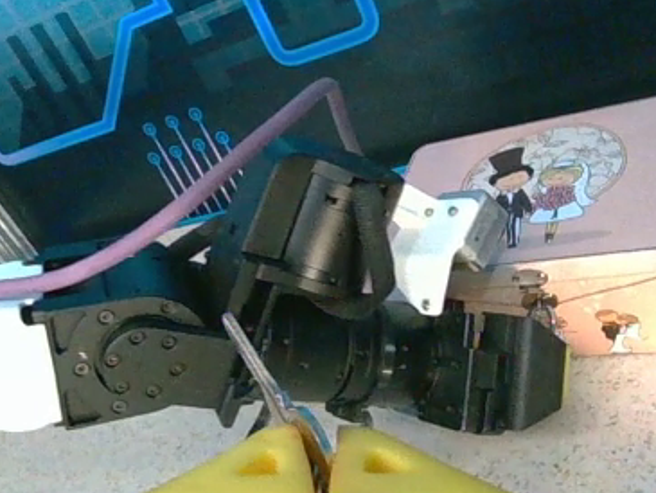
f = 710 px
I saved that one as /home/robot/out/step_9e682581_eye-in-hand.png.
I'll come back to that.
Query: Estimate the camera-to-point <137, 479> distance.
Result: 56.3 cm
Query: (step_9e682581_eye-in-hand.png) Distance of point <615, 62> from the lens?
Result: 67.8 cm
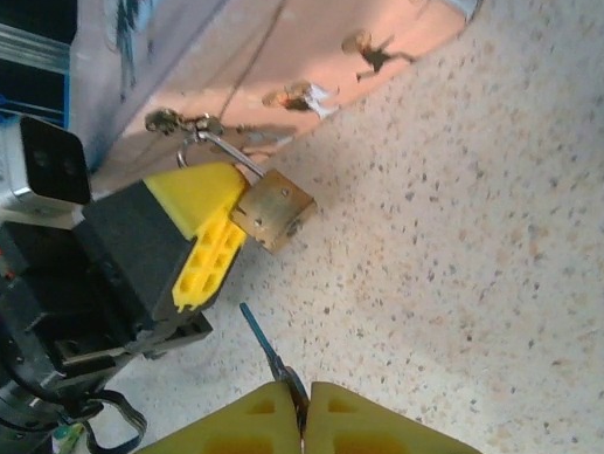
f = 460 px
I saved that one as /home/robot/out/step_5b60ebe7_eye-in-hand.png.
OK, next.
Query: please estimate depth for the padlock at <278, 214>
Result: 19.6 cm
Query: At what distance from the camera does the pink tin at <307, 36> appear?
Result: 16.6 cm
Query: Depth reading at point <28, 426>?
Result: 20.6 cm
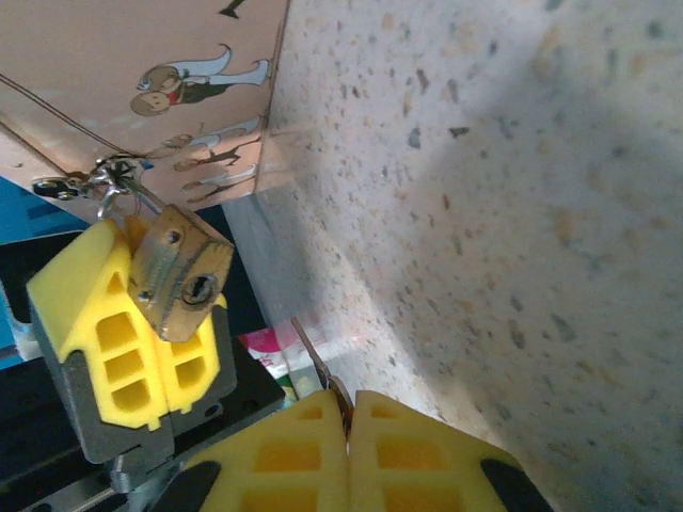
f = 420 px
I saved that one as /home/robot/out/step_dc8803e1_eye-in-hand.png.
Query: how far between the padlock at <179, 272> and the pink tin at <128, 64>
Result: 5.0 cm
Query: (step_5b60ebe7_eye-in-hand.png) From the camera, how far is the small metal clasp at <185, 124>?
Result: 21.4 cm
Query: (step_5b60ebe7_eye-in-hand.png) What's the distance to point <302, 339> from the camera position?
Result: 23.7 cm
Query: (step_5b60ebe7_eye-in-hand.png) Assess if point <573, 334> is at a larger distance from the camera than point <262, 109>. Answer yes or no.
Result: no
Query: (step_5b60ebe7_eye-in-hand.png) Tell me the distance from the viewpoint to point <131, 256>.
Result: 18.6 cm
